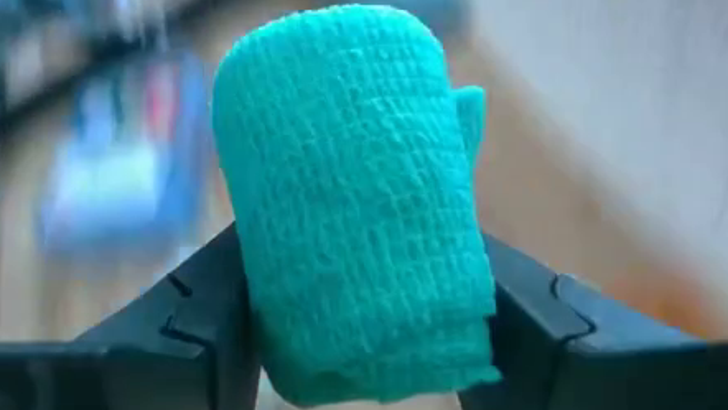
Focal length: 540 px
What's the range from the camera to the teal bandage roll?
71 mm

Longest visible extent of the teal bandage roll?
54 mm

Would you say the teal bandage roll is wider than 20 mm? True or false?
true

